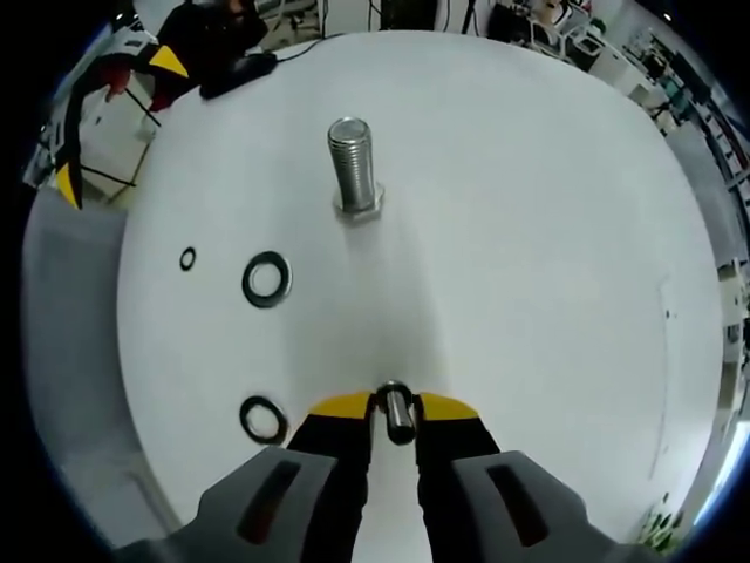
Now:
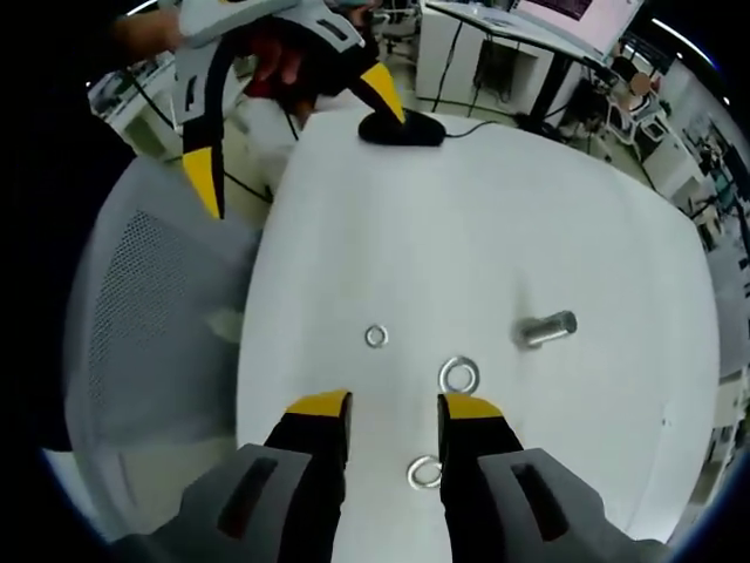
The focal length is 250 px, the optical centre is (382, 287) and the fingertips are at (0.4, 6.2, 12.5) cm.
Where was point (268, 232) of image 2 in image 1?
[132, 212]
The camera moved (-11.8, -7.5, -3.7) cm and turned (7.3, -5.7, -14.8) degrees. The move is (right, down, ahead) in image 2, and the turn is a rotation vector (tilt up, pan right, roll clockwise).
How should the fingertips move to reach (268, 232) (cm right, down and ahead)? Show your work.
Same point in image 1: (132, 212)
Lens distortion: too large to triangulate
Depth ≈ 23.7 cm
Right of the camera ≈ -11.9 cm
Down from the camera ≈ -5.7 cm
From the fingertips = (right, down, depth) − fingertips = (-11.9, -5.7, 23.7) − (0.4, 6.2, 12.5) = (-12.3, -11.9, 11.2) cm
Between the fingers? no
